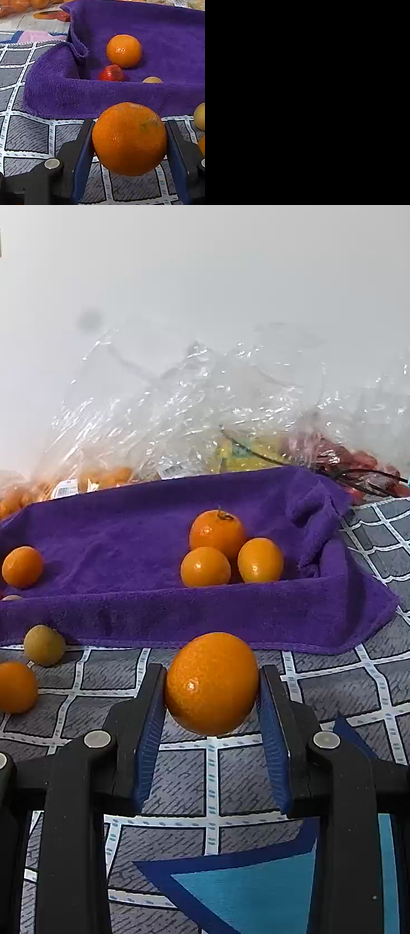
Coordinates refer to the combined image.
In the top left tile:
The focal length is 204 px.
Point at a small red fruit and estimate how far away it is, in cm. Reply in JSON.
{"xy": [112, 73], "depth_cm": 19.4}
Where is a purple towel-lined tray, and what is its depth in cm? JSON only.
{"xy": [200, 98], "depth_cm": 18.4}
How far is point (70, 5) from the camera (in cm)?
28.8
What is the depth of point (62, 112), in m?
0.17
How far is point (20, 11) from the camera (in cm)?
33.1
